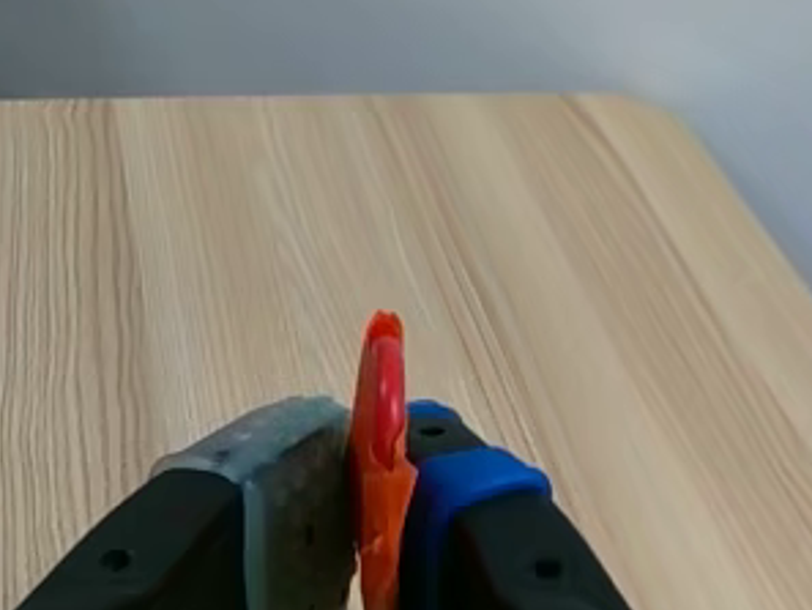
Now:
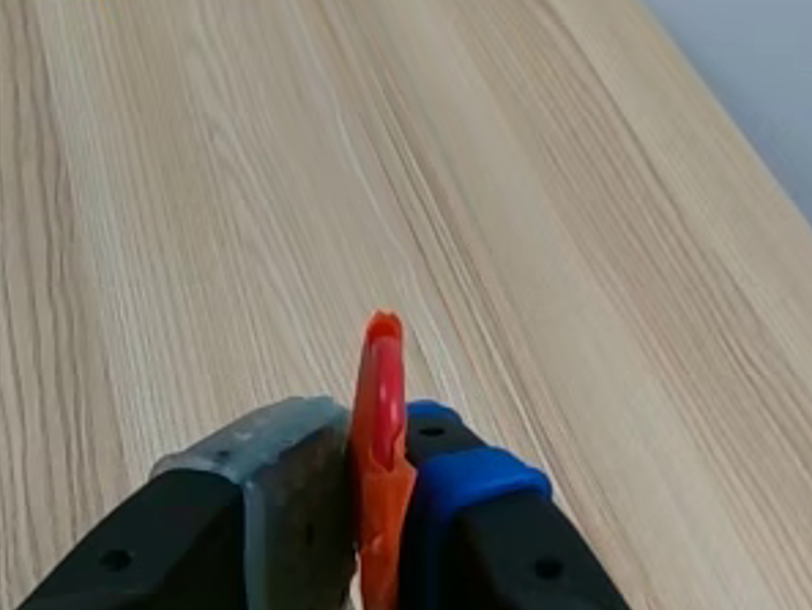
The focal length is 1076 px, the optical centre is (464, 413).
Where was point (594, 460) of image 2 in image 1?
[633, 567]
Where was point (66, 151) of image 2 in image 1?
[140, 258]
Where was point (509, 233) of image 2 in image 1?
[555, 345]
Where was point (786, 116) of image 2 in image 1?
out of view
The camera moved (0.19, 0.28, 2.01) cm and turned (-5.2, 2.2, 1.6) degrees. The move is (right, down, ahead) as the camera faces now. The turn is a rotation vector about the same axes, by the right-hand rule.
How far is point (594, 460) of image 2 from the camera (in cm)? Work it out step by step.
Same point in image 1: (633, 567)
Lens distortion: small
Corrected for the turn = (633, 567) rotated by (5.2, -2.2, -1.6) degrees = (592, 464)
Disparity in y = 464 - 460 = 4 px, too small to triangulate
Depth by eye ≈ 47.6 cm
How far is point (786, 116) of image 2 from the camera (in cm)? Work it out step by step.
Same point in image 1: out of view, so can't triangulate
Depth by eye ≈ 76.8 cm
